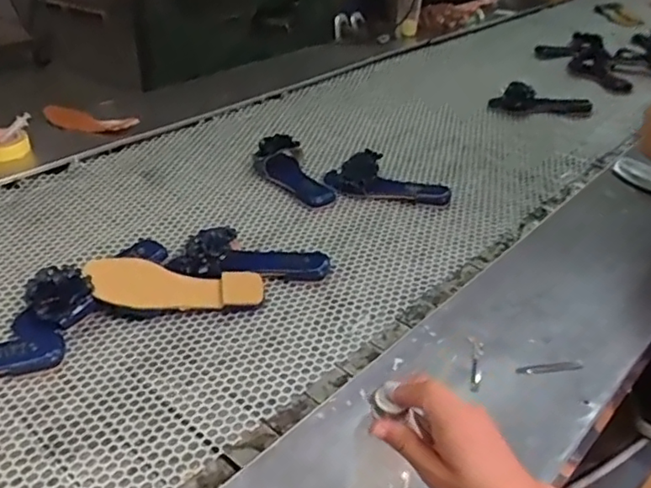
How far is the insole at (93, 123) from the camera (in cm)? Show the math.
Endpoints: (42, 111), (135, 125)
Actual span ~ 21.8 cm
Apparent span = sqrt((135 - 42)**2 + (125 - 111)**2) = 94 px
Focal length ~ 610 px
Depth = focal length * actual span / apparent span = 610 * 21.8 / 94 = 141.5 cm
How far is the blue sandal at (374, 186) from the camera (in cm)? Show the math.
Endpoints: (324, 174), (451, 194)
Actual span ~ 25.6 cm
Apparent span = sqrt((451 - 324)**2 + (194 - 174)**2) = 129 px
Depth = focal length * actual span / apparent span = 610 * 25.6 / 129 = 121.1 cm
